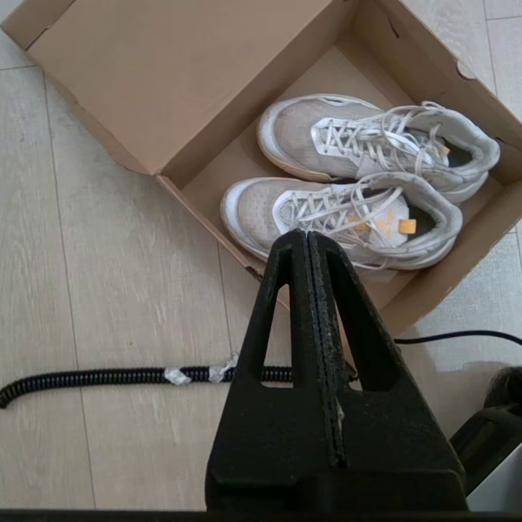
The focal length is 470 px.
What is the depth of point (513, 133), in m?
0.548
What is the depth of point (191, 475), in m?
0.628
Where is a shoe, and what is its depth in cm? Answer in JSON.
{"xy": [330, 138], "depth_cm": 58.3}
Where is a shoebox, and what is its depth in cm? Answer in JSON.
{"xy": [169, 71], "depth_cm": 53.2}
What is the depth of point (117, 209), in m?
0.624
